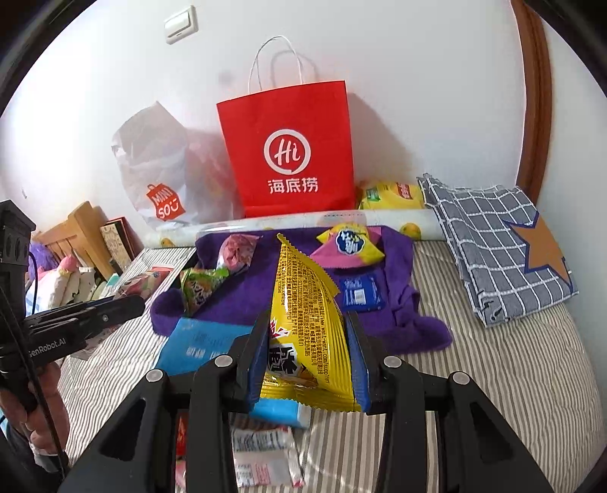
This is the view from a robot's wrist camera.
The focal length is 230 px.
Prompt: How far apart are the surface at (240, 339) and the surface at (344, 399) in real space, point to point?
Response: 2.1 in.

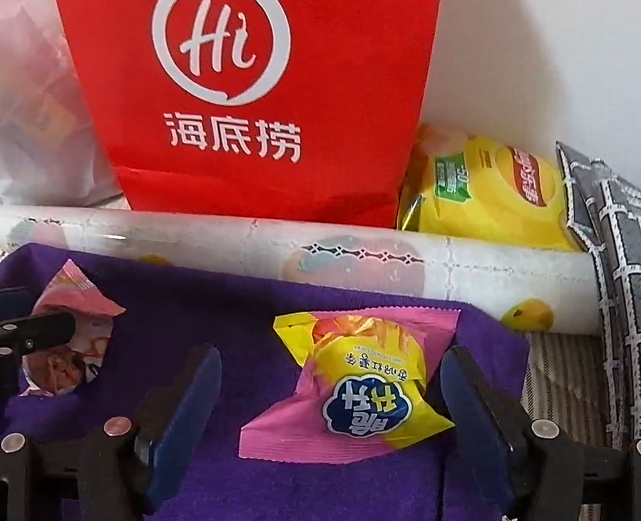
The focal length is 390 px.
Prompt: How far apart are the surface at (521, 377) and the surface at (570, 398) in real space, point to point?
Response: 2.2 in.

